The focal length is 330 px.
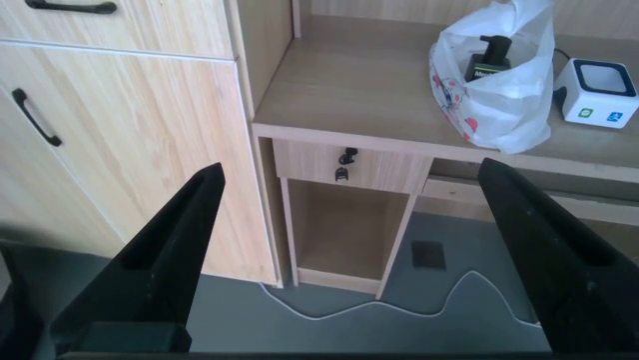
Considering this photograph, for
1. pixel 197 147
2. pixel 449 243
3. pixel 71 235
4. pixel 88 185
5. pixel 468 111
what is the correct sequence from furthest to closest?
1. pixel 449 243
2. pixel 71 235
3. pixel 88 185
4. pixel 197 147
5. pixel 468 111

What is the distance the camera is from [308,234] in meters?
1.04

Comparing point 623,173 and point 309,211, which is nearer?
point 623,173

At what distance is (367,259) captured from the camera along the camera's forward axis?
98.9cm

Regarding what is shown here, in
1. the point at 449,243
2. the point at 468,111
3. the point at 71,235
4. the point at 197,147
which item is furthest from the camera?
the point at 449,243

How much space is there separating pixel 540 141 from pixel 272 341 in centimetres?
83.8

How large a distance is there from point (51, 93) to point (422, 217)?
110.9 centimetres

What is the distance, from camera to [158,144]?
60.6cm

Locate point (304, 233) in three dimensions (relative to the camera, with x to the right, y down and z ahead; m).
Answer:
(-0.047, 0.130, 0.994)

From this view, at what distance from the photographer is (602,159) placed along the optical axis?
50.8 centimetres

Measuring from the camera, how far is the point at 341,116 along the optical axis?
0.56 m

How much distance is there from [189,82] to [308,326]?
76.9 centimetres

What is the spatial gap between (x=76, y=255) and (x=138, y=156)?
71.8 cm

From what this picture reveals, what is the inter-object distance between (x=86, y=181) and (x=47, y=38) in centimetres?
34.8

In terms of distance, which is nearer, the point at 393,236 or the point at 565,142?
the point at 565,142

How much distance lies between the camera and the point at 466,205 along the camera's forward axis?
1173 millimetres

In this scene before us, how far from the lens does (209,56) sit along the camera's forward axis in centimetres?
46.1

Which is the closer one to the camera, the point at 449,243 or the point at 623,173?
the point at 623,173

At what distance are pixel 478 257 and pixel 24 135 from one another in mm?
1281

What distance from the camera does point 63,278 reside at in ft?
3.46

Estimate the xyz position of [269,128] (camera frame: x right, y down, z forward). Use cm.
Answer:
(-8.4, -10.3, 54.2)

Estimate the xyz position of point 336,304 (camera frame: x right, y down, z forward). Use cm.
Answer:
(5.5, 35.5, 102.5)

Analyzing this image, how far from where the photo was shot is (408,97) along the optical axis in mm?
593
